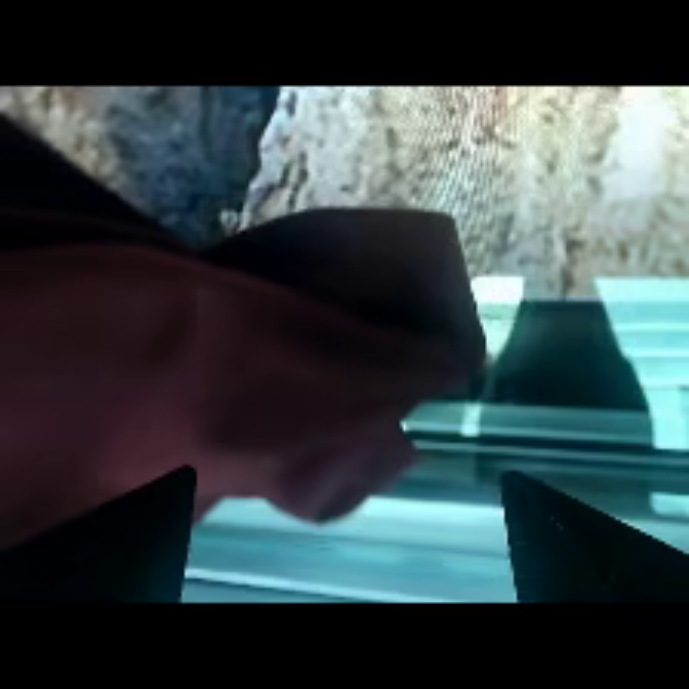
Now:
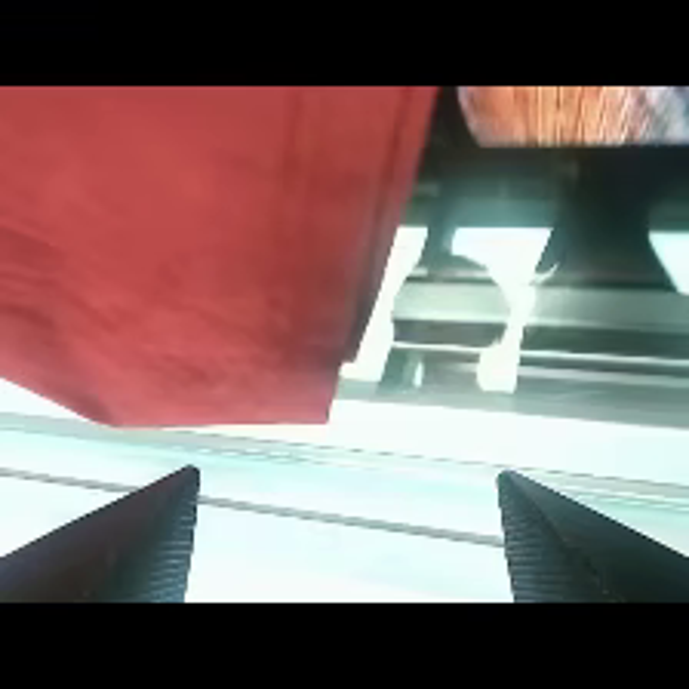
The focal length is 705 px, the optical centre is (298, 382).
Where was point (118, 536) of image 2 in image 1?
on the gripper
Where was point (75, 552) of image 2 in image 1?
on the gripper
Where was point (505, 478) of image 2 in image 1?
on the gripper
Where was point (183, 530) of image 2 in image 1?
on the gripper
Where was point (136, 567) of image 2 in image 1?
on the gripper
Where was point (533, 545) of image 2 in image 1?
on the gripper
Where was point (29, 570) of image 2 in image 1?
on the gripper
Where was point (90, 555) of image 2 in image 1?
on the gripper
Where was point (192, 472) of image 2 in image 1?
on the gripper
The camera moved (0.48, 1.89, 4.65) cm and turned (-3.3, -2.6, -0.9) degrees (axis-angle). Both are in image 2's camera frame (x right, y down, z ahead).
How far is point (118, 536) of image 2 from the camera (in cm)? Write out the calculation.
Same point in image 1: it moves with the camera, so can't triangulate
Depth: about 12.3 cm
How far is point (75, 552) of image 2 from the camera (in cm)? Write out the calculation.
Same point in image 1: it moves with the camera, so can't triangulate
Depth: about 11.5 cm
